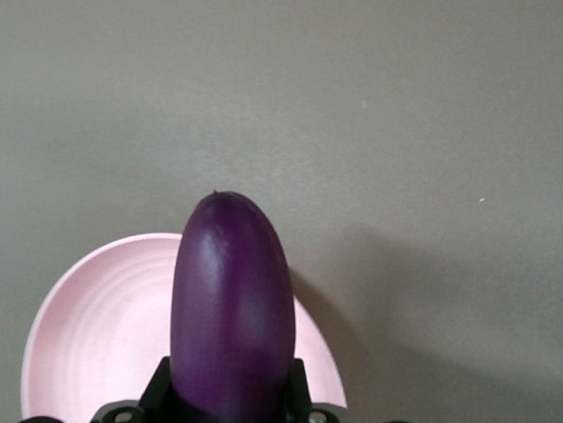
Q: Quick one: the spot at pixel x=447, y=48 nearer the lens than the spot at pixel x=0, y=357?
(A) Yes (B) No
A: (A) Yes
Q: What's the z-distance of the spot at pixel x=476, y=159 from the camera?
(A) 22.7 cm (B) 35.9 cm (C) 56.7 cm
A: (A) 22.7 cm
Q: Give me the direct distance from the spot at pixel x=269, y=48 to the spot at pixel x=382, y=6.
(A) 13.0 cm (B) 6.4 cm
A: (B) 6.4 cm
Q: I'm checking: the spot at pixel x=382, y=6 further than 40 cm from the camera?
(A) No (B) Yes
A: (A) No
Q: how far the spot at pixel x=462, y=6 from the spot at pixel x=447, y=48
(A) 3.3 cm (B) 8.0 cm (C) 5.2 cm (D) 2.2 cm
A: (D) 2.2 cm
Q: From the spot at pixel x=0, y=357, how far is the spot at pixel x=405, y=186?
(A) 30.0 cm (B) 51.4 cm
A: (A) 30.0 cm
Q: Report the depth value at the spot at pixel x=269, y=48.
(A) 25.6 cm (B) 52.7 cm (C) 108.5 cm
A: (A) 25.6 cm
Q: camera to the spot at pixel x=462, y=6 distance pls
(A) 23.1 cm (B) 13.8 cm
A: (A) 23.1 cm
